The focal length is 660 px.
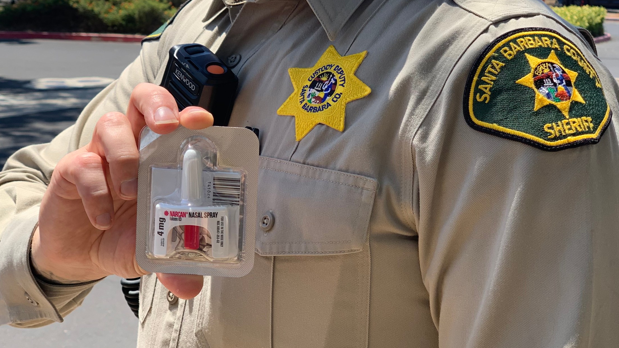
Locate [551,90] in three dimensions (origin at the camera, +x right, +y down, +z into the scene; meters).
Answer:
(0.31, -0.11, 0.84)

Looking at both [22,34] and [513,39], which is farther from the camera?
[22,34]

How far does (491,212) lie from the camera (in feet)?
2.70

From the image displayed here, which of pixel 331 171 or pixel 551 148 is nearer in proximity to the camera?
pixel 551 148

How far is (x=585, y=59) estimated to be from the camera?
877 millimetres

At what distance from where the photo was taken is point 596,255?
782 millimetres

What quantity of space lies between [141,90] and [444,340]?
0.54m

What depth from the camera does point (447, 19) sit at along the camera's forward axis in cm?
94

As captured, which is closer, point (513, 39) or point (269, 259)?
point (513, 39)

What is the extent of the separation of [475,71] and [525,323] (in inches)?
12.9

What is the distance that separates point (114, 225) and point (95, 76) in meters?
10.1

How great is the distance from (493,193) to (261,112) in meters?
0.43

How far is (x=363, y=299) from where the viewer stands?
972 mm

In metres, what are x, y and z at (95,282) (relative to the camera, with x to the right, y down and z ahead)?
(-0.43, 0.22, 1.34)

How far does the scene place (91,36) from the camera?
14.9m

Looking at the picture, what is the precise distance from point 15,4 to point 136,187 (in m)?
17.1

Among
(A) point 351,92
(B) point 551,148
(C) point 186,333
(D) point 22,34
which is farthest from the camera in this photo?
(D) point 22,34

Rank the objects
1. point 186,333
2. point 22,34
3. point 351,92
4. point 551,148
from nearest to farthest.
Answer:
1. point 551,148
2. point 351,92
3. point 186,333
4. point 22,34

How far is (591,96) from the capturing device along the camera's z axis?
854mm

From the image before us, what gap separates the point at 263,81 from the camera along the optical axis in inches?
43.4

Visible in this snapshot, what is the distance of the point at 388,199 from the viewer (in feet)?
3.04

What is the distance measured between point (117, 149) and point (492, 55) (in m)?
0.51

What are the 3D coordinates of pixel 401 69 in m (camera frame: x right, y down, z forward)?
(0.13, -0.15, 0.93)
